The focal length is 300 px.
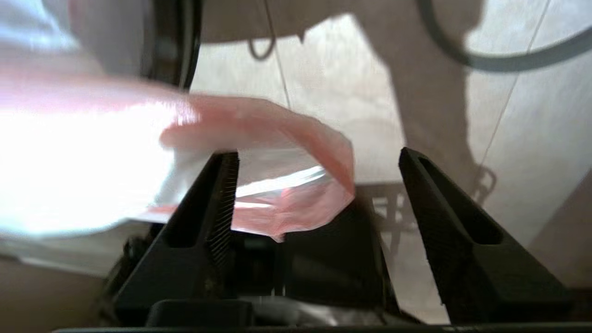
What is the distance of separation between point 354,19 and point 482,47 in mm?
157

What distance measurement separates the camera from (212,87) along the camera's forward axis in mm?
438

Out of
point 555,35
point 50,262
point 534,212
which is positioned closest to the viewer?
point 555,35

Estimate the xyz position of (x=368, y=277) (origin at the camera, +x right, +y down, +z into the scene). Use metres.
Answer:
(0.108, 0.166, 0.444)

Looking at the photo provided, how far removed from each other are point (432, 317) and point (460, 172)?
786 millimetres

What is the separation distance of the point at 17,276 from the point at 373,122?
122.6cm

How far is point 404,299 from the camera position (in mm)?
959

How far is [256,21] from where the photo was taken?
0.36m

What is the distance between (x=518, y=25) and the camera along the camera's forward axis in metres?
0.33

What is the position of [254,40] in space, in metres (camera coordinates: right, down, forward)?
(-0.053, -0.160, 0.380)

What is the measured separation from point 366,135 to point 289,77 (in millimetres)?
156

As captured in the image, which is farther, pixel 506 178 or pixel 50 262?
pixel 50 262

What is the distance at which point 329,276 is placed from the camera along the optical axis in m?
0.40

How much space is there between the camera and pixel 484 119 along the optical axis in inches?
17.07

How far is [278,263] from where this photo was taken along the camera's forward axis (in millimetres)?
372

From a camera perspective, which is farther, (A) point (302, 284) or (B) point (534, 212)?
(B) point (534, 212)

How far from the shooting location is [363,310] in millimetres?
410

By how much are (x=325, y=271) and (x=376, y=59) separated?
0.939ft

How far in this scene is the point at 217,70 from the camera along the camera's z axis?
0.42m

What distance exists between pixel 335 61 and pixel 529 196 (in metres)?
0.46

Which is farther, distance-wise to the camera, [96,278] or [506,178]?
[96,278]

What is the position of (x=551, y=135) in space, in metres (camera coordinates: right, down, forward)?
(0.384, -0.046, 0.444)

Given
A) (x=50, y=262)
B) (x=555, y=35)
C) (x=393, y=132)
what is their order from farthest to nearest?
(x=50, y=262), (x=393, y=132), (x=555, y=35)
